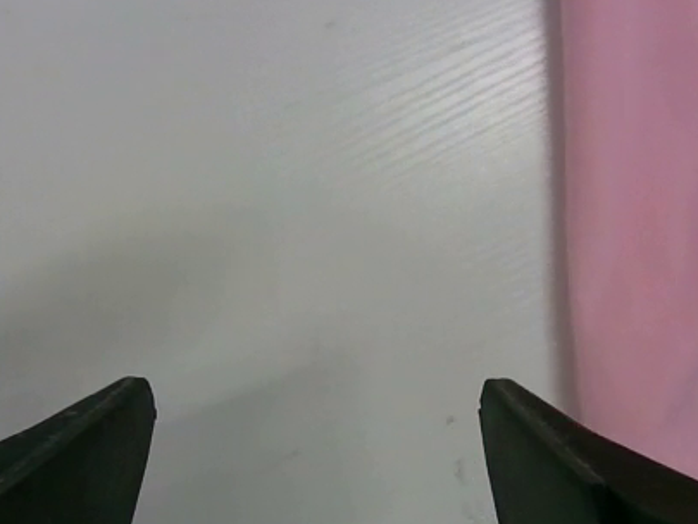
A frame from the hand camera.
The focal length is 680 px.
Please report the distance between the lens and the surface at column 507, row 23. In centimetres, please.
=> 24.4 centimetres.
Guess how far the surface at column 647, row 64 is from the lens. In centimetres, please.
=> 24.8 centimetres.
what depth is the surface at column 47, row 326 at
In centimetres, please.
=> 24.2 centimetres.
